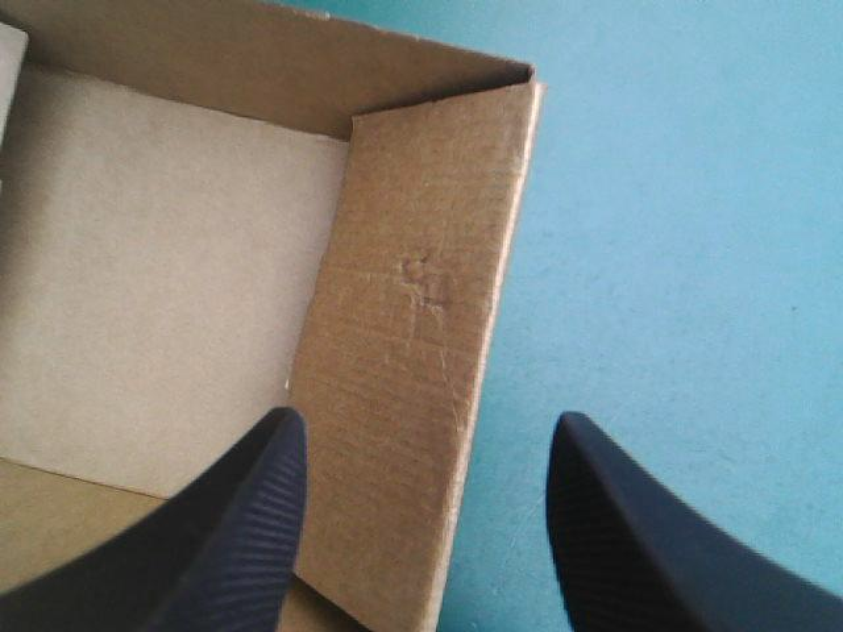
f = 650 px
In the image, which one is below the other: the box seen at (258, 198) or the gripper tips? The gripper tips.
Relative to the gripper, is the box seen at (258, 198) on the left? Yes.
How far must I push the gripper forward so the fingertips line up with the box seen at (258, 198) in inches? Approx. 7.6 inches.
